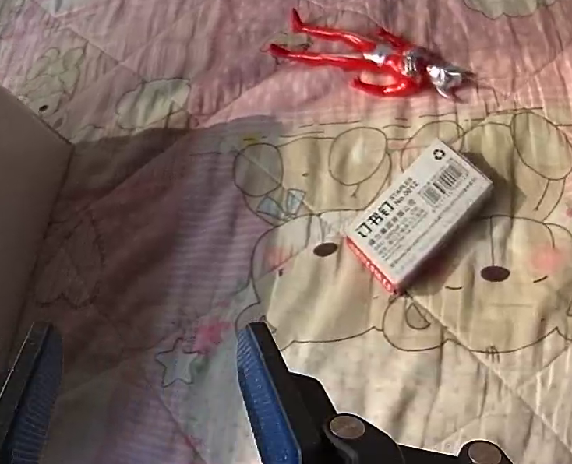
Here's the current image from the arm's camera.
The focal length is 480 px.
<question>Say how far point <516, 123> is from point <483, 311>. Answer in centimeters. Number only.</question>
<answer>10</answer>
<question>What's the straight distance from point <481, 33> over to point <107, 447> in centimeters? Number only.</question>
<answer>33</answer>
<question>What is the Euclidean distance between point <509, 286> and point <222, 103> in centimeters? Number only.</question>
<answer>21</answer>
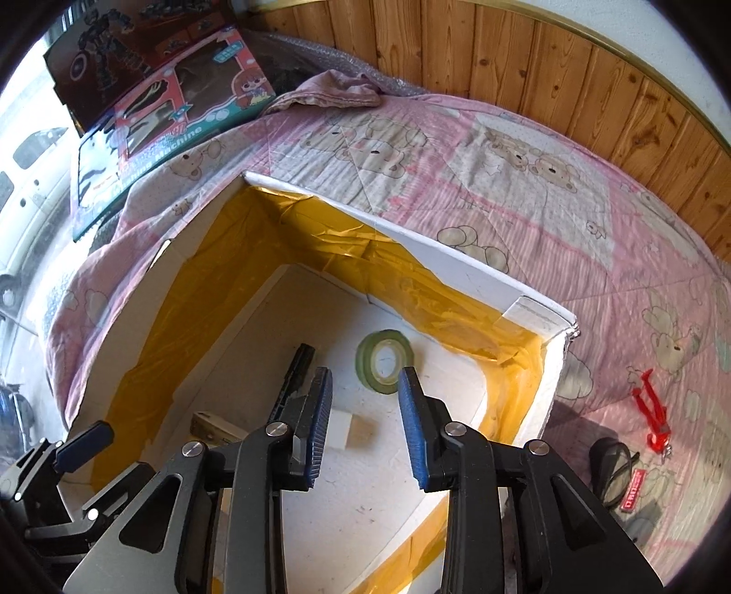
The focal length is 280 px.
<question>Say how far point <317, 224> is from point <364, 187>. Answer in centimeters. Number only.</question>
<answer>17</answer>
<question>What's the straight distance from point <401, 98> over to point <369, 417> in centimeters? Number only.</question>
<answer>52</answer>
<question>What is the Euclidean distance between point <125, 250> and point <519, 165> in centimeters? Number only.</question>
<answer>59</answer>
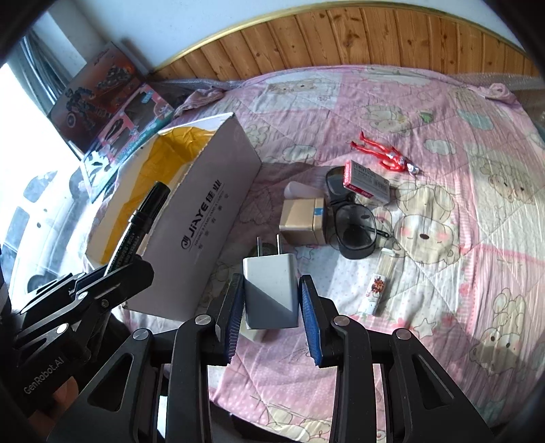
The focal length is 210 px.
<question>Say how far point <217, 84> is from point <124, 246>. Answer in centimeters. Number only.</question>
<answer>78</answer>
<question>What's the straight distance from point <371, 271> over to point <115, 273> in centimeters? Number only.</question>
<answer>25</answer>
<question>What is the Euclidean distance between point <369, 233> and point <384, 209> in centimeters? Number only.</question>
<answer>4</answer>
